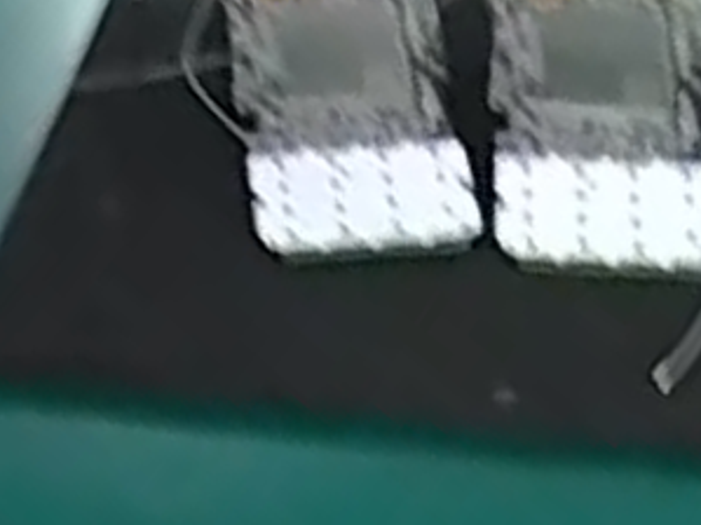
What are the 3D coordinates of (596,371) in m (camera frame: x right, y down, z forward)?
(0.067, 0.030, 0.488)

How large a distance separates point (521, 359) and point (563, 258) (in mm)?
48

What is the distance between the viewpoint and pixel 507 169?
542 mm

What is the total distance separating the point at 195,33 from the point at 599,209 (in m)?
0.155

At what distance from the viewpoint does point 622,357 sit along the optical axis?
1.611 ft

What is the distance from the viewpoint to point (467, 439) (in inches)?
18.86

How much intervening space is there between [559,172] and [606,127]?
0.021 meters

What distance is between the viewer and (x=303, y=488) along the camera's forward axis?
0.473 meters

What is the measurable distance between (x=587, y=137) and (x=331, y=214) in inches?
3.33

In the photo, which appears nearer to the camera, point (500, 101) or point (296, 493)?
point (296, 493)

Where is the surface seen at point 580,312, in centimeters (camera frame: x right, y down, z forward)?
(6.5, 1.4, 50.4)

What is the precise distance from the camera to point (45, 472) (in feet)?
1.567

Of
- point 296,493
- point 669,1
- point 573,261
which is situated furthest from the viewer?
point 669,1

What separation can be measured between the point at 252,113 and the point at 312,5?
51 millimetres

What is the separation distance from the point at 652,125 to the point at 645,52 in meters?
0.027

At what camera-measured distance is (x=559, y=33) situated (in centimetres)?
57.1

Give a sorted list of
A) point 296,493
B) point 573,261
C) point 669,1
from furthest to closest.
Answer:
point 669,1 > point 573,261 > point 296,493

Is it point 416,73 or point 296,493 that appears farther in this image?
point 416,73

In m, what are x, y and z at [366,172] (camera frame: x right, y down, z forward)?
(0.005, -0.028, 0.541)

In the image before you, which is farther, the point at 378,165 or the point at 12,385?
the point at 378,165

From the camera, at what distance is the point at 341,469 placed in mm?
476

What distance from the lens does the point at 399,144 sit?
1.801 feet

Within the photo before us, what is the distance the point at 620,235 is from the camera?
0.530m
